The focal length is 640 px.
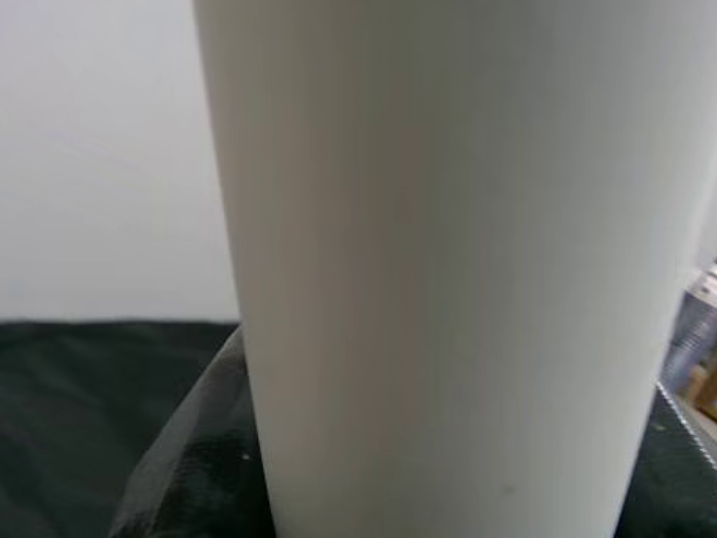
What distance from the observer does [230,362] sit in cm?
7.6

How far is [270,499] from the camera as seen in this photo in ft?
0.203

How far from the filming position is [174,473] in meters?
0.060

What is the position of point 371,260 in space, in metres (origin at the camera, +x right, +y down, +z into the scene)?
(0.001, -0.001, 0.056)

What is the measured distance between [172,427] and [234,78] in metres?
0.036

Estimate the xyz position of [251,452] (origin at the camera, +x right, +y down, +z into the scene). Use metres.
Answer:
(-0.011, 0.018, 0.062)

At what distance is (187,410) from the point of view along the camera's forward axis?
6.8 cm

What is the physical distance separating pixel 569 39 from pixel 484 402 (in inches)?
1.26

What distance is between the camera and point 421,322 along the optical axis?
2.26 inches

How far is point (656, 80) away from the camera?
1.97 inches

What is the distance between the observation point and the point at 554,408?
0.061 meters

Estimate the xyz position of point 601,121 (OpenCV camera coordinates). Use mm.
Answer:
(19, -11, 50)

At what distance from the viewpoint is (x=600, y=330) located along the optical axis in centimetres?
5.9

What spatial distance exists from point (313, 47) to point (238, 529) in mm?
42

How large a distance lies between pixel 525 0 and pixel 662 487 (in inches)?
1.82

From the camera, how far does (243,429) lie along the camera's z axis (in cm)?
6.4
